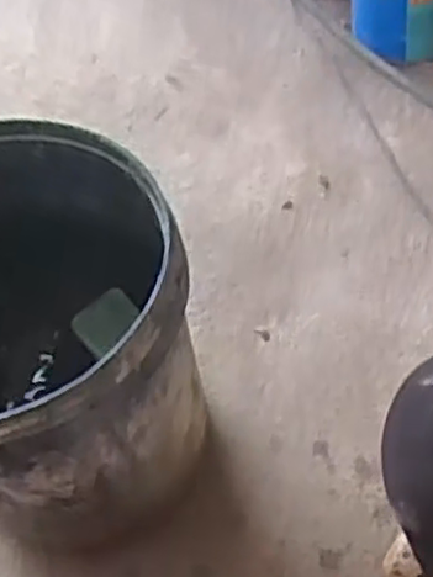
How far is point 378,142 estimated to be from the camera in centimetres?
115.0

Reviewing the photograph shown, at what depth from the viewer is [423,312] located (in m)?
0.969

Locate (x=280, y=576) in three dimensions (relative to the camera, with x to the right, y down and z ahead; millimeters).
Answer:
(62, 283, 815)

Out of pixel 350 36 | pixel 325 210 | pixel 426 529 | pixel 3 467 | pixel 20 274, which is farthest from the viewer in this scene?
pixel 350 36

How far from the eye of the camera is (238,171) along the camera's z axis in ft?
3.859

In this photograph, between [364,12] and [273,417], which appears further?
[364,12]

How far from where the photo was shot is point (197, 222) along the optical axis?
110.6cm

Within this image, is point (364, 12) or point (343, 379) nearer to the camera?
point (343, 379)

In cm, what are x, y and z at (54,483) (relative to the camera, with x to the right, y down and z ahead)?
(-13.5, 16.4, 72.0)

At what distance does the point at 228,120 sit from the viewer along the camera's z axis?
3.997 feet

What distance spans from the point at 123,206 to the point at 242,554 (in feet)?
1.180

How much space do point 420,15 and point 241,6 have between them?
0.284 metres

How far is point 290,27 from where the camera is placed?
51.45 inches

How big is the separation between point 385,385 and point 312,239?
0.778 ft

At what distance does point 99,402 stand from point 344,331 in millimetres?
423

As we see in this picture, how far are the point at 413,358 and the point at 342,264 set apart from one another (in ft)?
0.542

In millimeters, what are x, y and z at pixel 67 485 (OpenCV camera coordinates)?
(-126, 167, 725)

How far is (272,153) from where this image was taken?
1184 mm

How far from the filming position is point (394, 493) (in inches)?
17.40

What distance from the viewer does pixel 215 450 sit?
905 millimetres

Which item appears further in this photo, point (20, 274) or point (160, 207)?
point (20, 274)

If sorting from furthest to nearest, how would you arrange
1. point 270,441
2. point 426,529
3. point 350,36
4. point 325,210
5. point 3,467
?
point 350,36
point 325,210
point 270,441
point 3,467
point 426,529
